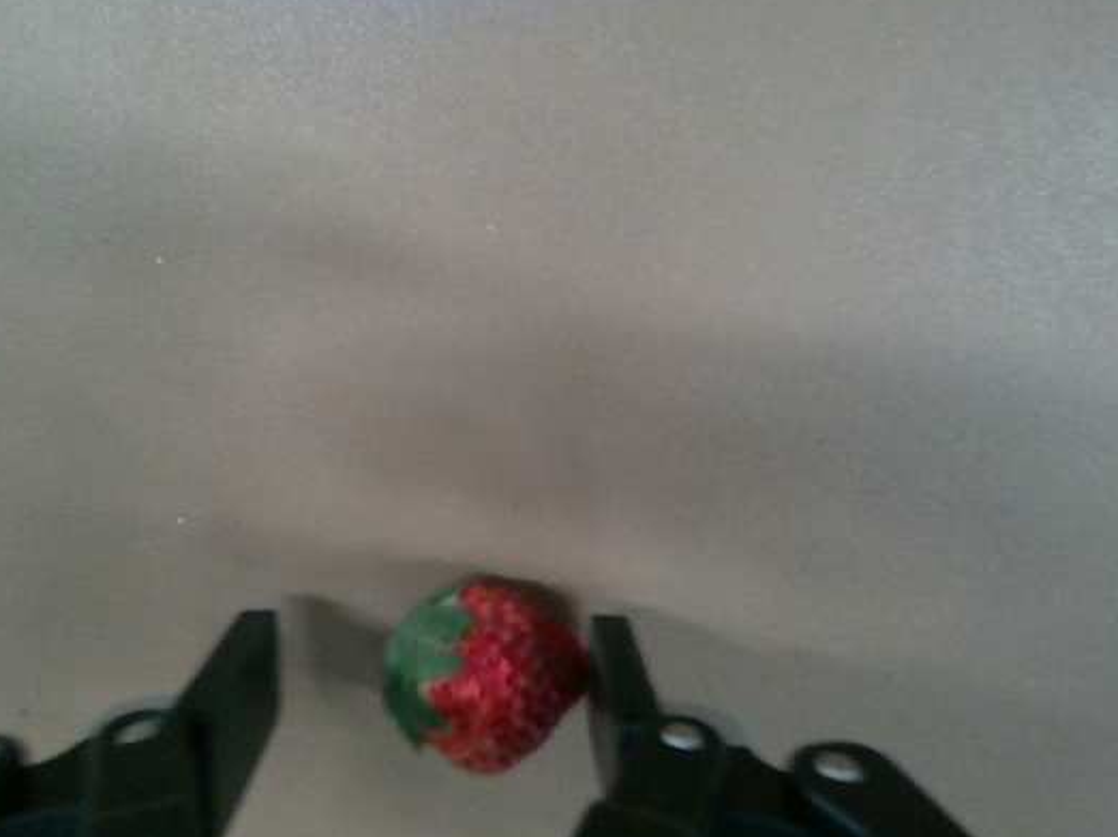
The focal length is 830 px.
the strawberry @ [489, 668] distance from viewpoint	138 mm
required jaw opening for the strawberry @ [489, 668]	32 mm
